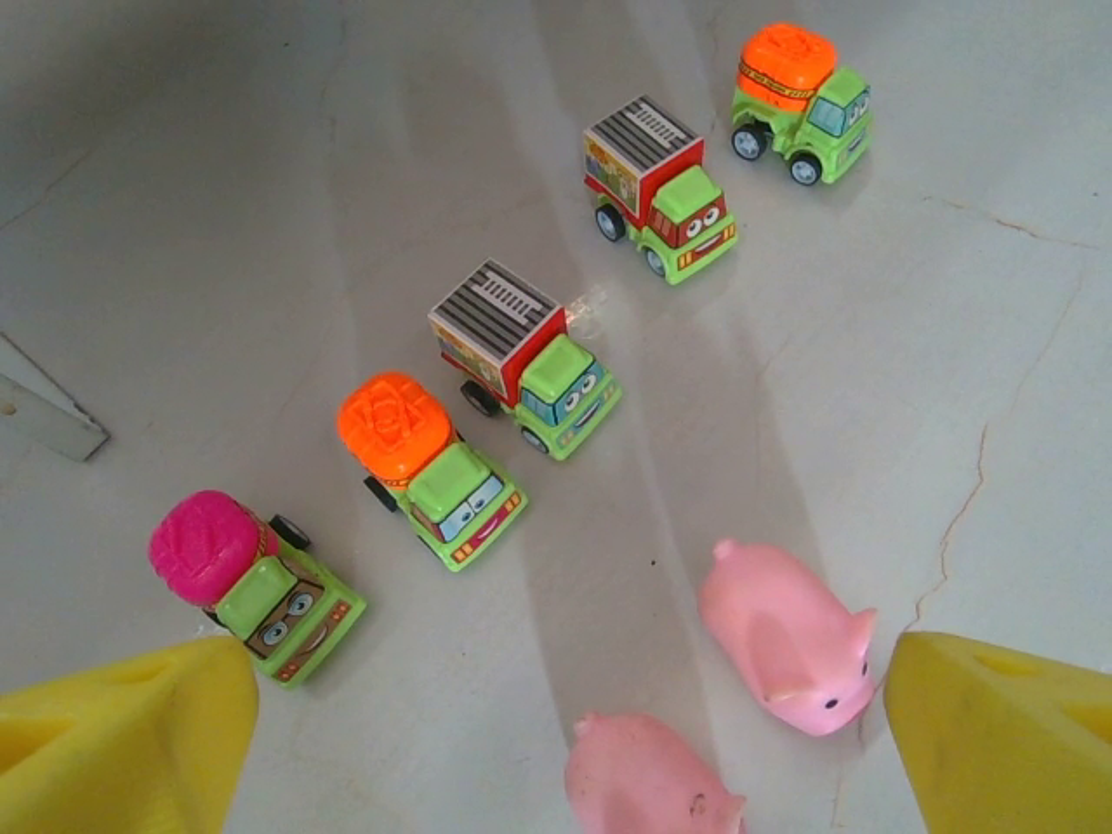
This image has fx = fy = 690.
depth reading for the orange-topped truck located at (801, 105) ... 22.5 centimetres.
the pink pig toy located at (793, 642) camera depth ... 15.3 centimetres.
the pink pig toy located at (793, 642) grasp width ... 2.9 centimetres.
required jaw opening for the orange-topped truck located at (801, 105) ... 5.1 centimetres.
